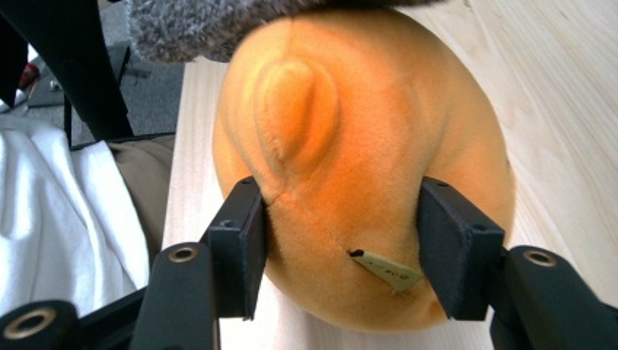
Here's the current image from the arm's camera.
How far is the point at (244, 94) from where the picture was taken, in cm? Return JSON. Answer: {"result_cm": 10.1}
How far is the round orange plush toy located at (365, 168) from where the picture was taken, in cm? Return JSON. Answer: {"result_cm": 8.4}
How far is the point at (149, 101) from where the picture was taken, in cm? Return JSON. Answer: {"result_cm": 115.7}
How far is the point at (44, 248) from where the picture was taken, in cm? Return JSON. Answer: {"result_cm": 22.4}
